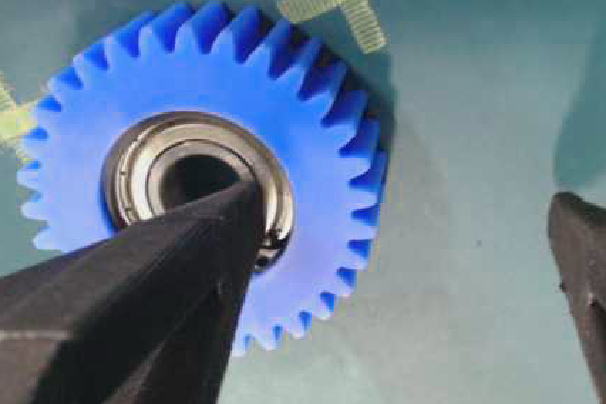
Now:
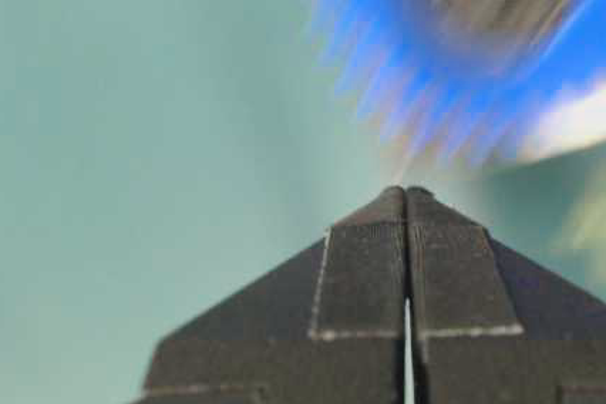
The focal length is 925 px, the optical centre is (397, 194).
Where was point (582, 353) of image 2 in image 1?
on the gripper
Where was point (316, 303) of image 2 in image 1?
on the gripper
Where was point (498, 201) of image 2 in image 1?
out of view
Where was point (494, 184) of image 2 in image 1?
out of view
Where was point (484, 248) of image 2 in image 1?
on the gripper
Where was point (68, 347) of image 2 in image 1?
out of view
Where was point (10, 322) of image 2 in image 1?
out of view
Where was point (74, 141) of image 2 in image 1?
out of view
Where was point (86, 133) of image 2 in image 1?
out of view
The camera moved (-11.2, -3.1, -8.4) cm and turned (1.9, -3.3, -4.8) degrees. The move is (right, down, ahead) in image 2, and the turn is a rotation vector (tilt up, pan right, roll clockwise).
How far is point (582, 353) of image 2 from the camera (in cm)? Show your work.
Match in image 1: it moves with the camera, so can't triangulate
Estimated depth ~ 9.0 cm
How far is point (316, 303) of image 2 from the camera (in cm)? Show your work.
Match in image 1: it moves with the camera, so can't triangulate
Estimated depth ~ 10.0 cm
